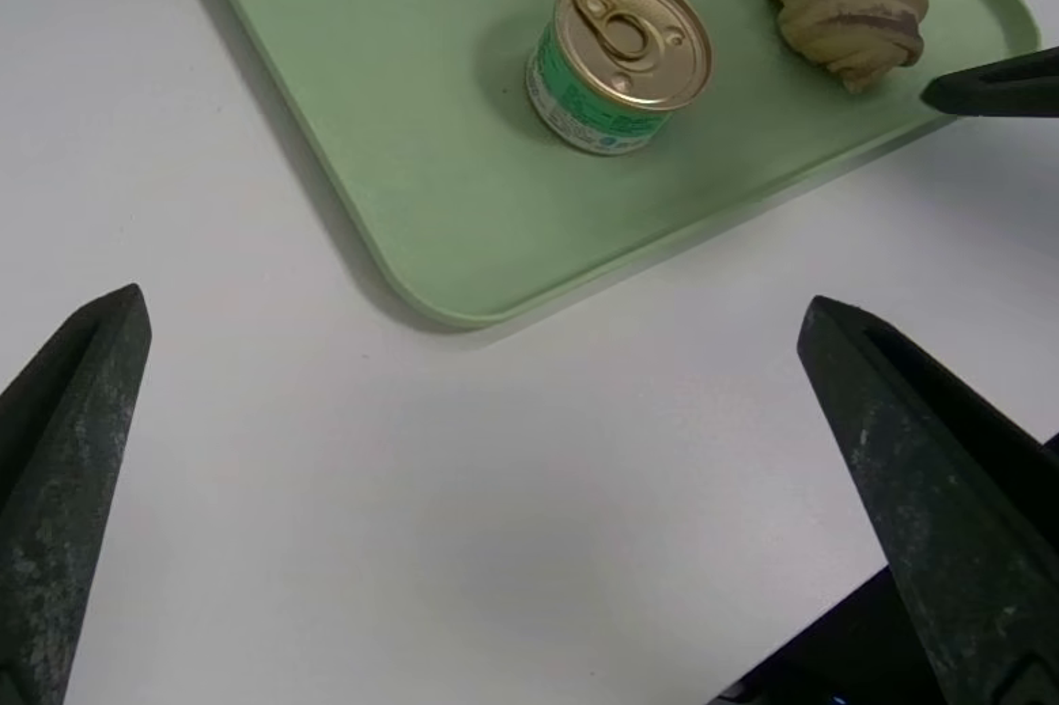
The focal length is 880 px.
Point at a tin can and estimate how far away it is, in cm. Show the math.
Location: (621, 61)
Endpoints: (556, 2), (669, 116)
Size in pixels = √((669 − 556)² + (116 − 2)²) = 161 px
Real size ≈ 5.9 cm
Distance = focal length × real size ÷ size in pixels = 880 × 5.9 ÷ 161 = 32.2 cm
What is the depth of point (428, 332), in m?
0.308
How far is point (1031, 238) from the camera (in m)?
0.398
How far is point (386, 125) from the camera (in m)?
0.330
